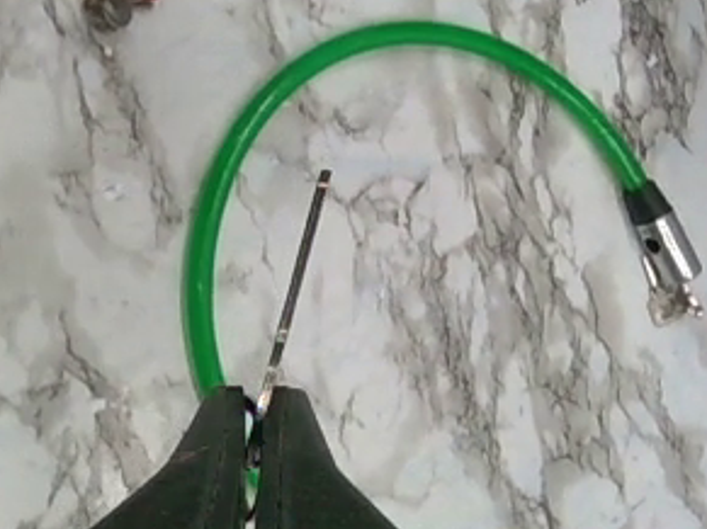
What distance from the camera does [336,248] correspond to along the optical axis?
0.47 m

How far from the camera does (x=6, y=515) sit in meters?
0.40

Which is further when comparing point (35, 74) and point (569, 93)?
point (569, 93)

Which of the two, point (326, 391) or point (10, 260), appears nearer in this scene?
point (10, 260)

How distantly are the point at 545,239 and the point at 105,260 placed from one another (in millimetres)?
235

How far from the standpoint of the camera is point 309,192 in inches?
18.21

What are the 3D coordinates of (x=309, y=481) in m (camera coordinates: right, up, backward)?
(-0.005, -0.023, -0.100)

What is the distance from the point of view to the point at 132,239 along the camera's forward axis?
0.43 meters

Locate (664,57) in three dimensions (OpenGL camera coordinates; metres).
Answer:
(0.177, 0.118, -0.555)

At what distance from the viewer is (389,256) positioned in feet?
1.57

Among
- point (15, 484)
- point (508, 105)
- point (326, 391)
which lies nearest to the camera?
point (15, 484)

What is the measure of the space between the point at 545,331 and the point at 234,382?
0.17 meters

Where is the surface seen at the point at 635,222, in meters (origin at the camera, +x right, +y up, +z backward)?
(0.155, 0.023, -0.536)

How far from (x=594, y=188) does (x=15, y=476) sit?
13.15 inches

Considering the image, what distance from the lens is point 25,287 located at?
40.7 centimetres

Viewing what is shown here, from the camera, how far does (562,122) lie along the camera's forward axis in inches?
20.65

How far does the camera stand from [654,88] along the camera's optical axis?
551 millimetres

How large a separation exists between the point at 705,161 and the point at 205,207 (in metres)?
0.30

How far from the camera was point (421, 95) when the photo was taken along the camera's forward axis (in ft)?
1.60

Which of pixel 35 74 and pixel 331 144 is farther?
pixel 331 144

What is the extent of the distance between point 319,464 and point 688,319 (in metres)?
0.49

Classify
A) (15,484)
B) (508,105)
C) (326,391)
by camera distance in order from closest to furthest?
(15,484) → (326,391) → (508,105)

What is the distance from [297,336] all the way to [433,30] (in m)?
0.17
